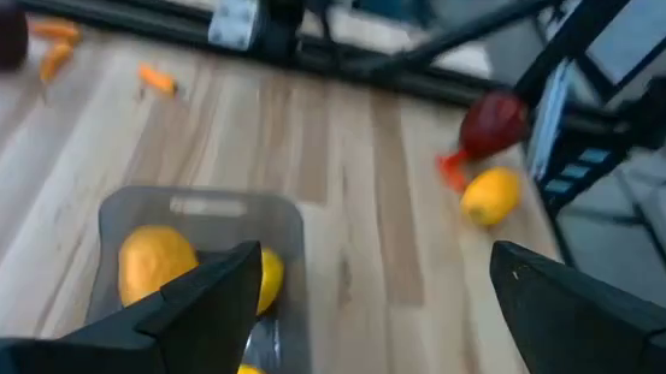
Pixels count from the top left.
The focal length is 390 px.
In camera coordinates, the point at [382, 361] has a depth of 33.0 cm.
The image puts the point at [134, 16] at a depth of 48.5 cm.
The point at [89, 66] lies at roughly 44.1 cm from the camera.
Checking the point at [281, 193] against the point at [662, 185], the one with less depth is the point at [281, 193].
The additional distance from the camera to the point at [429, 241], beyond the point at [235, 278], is 33.1 cm.
